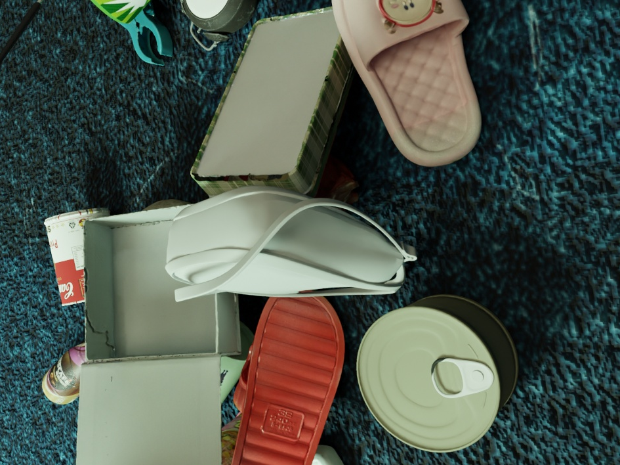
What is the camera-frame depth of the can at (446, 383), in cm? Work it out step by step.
Edge pixels: (357, 373), (518, 373)
Actual size across the view ≈ 14.7 cm
Size in the image = 518 − 357 = 161 px
Focal length ≈ 600 px
Depth = focal length × actual size / size in the image = 600 × 14.7 / 161 = 54.8 cm
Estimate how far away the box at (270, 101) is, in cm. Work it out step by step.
Edge pixels: (329, 7), (208, 194)
Actual size across the view ≈ 20.9 cm
Size in the image = √((329 − 208)² + (194 − 7)²) = 223 px
Depth = focal length × actual size / size in the image = 600 × 20.9 / 223 = 56.2 cm
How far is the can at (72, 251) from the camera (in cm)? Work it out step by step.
Edge pixels: (76, 211), (76, 304)
Actual size across the view ≈ 12.6 cm
Size in the image = 304 − 211 = 93 px
Depth = focal length × actual size / size in the image = 600 × 12.6 / 93 = 81.3 cm
